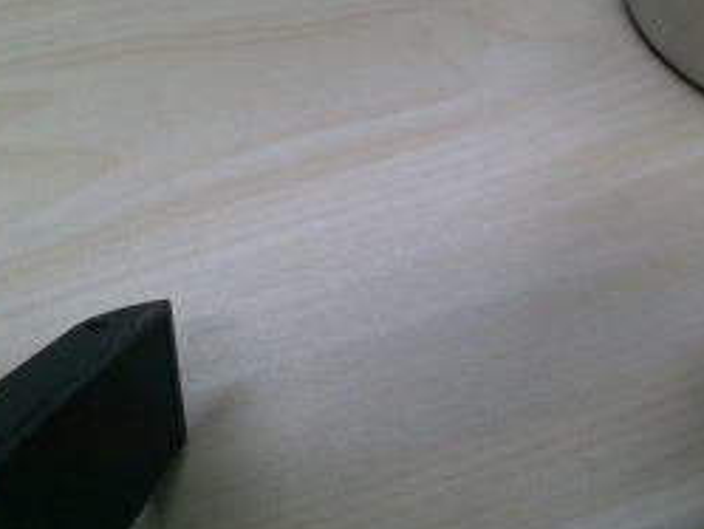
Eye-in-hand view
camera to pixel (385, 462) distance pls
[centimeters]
I'd estimate 9.3 centimeters.
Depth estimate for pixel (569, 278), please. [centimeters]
Approximately 10.5 centimeters.
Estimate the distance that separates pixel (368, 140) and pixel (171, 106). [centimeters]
I'd say 4.2 centimeters.
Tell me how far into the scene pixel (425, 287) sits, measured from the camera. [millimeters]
Roughly 107 millimeters.
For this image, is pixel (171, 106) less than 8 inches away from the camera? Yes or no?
Yes
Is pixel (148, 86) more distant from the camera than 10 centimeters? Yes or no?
Yes
